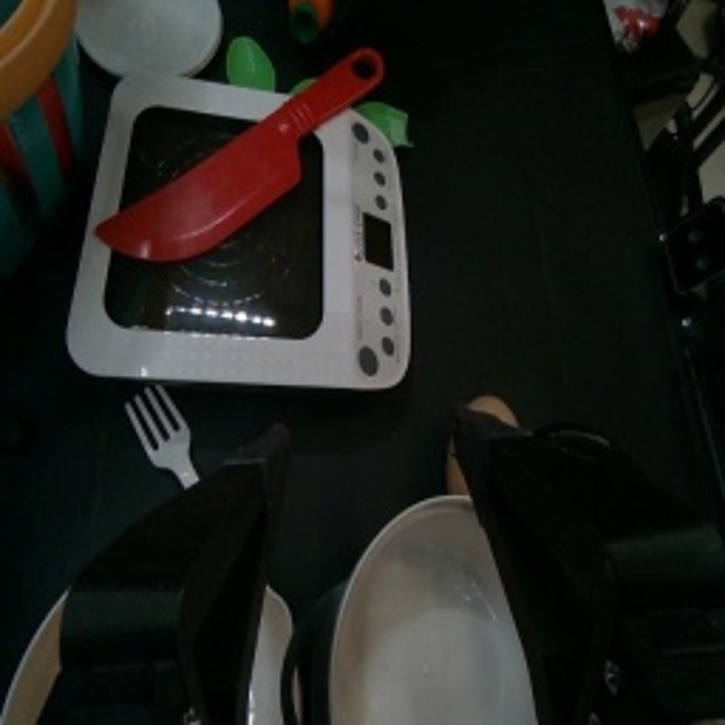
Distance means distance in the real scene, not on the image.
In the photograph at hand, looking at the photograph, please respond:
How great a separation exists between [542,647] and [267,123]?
253 mm

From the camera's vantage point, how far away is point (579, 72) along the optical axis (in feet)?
1.297

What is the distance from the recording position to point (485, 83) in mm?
369

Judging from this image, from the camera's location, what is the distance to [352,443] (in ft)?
0.865

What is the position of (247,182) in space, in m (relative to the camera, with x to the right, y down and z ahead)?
(-0.067, -0.079, 0.255)

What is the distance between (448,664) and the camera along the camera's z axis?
0.237 metres

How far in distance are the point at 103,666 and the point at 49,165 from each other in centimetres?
23.8

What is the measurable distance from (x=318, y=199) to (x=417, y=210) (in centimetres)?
8.4

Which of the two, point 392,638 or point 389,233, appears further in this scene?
point 389,233

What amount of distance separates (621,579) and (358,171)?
0.244 meters

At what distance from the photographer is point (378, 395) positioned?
0.275 m

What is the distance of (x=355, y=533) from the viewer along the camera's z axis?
0.249 m

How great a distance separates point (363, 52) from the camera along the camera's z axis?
0.988 ft

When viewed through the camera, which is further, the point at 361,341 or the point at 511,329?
the point at 511,329

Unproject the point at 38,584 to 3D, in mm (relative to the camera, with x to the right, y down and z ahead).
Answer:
(-160, 81, 215)

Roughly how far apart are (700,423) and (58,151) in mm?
425

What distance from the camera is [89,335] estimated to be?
0.221 m

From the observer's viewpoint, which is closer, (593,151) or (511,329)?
(511,329)

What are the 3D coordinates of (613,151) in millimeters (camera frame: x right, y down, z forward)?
(212, -137, 375)

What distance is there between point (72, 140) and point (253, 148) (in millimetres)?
98

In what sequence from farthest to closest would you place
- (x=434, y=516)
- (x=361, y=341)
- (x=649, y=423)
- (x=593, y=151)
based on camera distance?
(x=593, y=151)
(x=649, y=423)
(x=361, y=341)
(x=434, y=516)

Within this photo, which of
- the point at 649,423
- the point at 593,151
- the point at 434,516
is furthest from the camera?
the point at 593,151

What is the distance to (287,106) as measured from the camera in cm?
27.7
